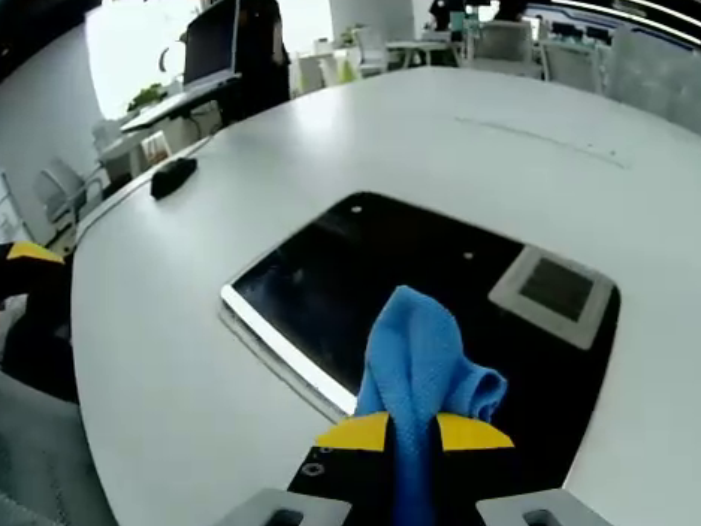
distance camera to the surface at 532,72 = 1480 millimeters.
the surface at 538,127 depth from viewpoint = 381 millimeters.
the surface at 577,242 depth (from camera) = 190 millimeters.
the surface at 256,224 camera depth = 275 millimeters.
